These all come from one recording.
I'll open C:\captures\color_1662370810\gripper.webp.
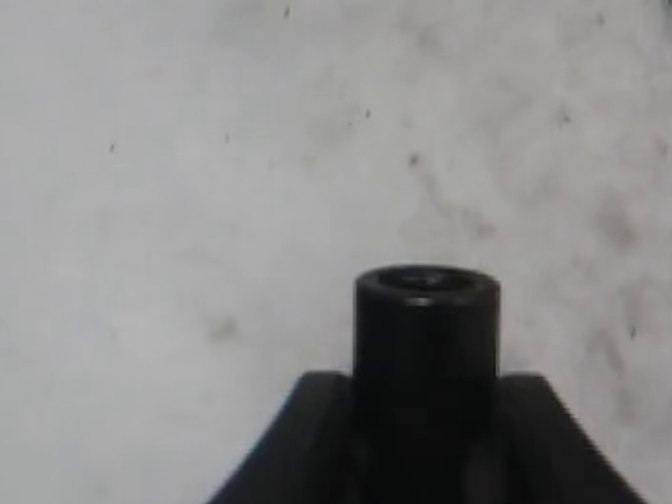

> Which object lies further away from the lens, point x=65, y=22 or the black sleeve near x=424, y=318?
I think point x=65, y=22.
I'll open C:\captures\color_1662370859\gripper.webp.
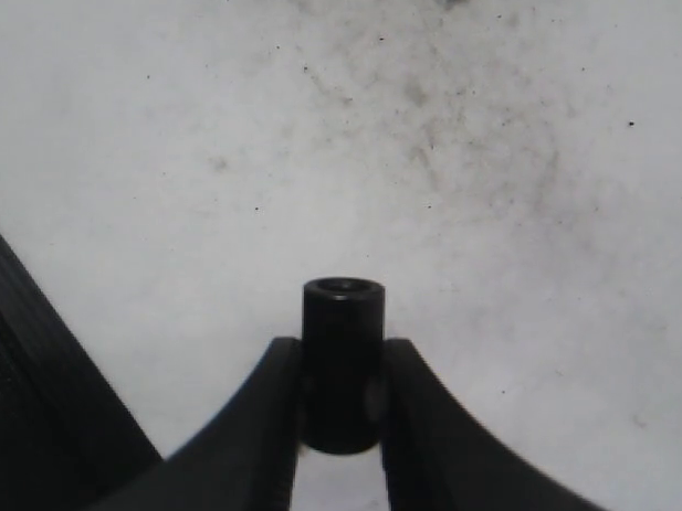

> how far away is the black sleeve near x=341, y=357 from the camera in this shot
It's roughly 11.0 centimetres from the lens.
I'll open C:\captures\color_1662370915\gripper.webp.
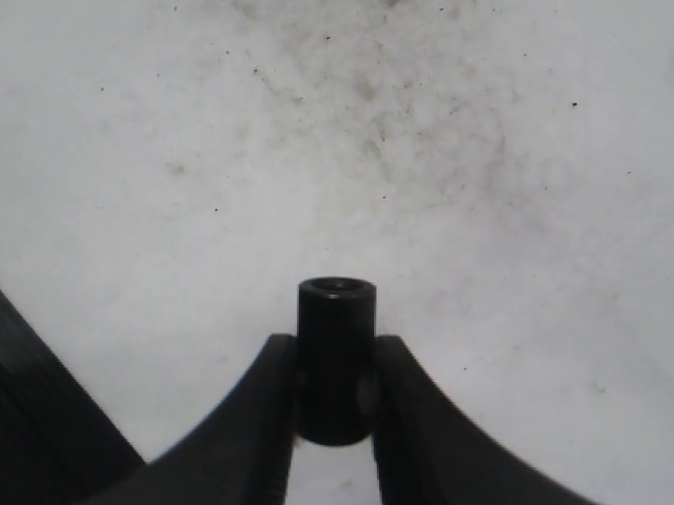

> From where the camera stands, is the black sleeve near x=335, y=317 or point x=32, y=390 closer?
That would be the black sleeve near x=335, y=317.
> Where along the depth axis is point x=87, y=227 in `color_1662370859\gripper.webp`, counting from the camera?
Estimated at 31.1 centimetres.
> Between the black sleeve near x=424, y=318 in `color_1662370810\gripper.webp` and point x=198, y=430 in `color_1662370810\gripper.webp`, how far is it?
Around 22.4 centimetres.
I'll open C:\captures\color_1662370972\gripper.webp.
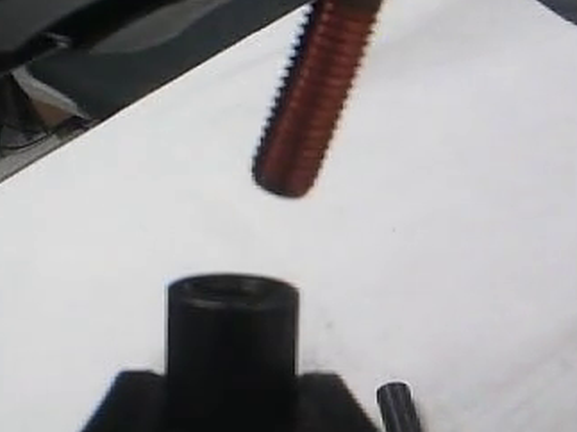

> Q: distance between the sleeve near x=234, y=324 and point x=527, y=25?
Around 59.8 centimetres, point to point.
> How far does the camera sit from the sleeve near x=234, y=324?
Its depth is about 10.6 centimetres.
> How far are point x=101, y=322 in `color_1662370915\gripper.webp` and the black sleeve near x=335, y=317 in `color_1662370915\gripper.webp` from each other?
The distance is about 24.7 centimetres.
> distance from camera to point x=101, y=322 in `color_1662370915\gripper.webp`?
30.7 centimetres.
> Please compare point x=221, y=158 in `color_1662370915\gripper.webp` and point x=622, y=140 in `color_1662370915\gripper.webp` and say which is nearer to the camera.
Point x=221, y=158 in `color_1662370915\gripper.webp`.
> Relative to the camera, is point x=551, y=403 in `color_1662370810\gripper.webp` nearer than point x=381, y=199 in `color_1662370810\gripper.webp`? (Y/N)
Y.
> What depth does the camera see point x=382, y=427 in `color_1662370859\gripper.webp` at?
It's roughly 11.3 centimetres from the lens.
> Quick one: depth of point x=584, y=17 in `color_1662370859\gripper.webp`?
The camera is 37.0 centimetres from point x=584, y=17 in `color_1662370859\gripper.webp`.
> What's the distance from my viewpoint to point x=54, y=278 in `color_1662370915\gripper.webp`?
Roughly 30.5 centimetres.
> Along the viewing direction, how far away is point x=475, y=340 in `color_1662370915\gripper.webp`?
It's 34.6 centimetres away.
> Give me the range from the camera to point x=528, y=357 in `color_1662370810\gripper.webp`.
The depth is 32.8 centimetres.
